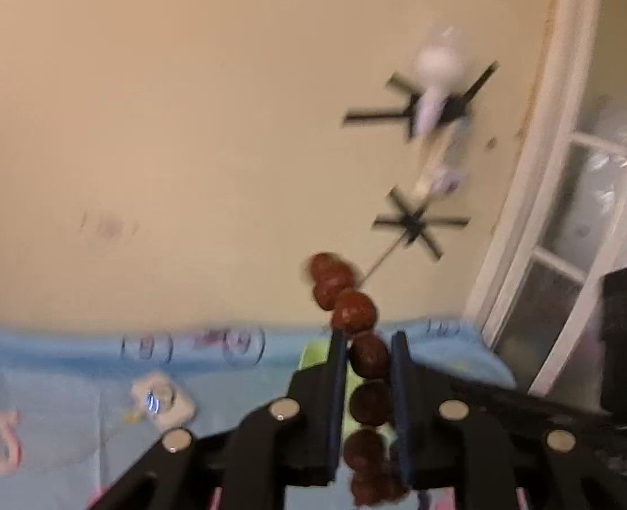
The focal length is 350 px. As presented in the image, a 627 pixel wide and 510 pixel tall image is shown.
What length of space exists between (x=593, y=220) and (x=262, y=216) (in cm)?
63.8

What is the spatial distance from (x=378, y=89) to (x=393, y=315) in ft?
1.428

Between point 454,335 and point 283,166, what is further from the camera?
point 454,335

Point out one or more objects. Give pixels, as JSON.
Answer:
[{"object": "blue cartoon sheet", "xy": [49, 385]}]

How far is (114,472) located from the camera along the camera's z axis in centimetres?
29.8

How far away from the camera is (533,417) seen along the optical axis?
93 mm

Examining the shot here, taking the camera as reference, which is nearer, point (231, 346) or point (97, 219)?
point (97, 219)

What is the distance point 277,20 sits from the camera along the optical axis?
0.384m

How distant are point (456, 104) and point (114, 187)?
1.696 feet

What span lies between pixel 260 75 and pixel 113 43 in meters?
0.202

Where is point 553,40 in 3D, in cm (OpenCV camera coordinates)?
(50.2, -48.4, 52.8)

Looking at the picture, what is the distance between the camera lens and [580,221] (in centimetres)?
57.6

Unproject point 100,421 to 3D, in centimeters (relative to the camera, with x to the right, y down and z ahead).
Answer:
(-28.4, 20.7, 35.6)

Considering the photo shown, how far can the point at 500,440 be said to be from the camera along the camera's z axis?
61 millimetres

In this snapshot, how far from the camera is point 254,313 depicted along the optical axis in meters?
0.561

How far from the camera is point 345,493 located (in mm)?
347

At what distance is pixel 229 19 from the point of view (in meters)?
0.361

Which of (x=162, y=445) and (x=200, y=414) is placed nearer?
(x=162, y=445)
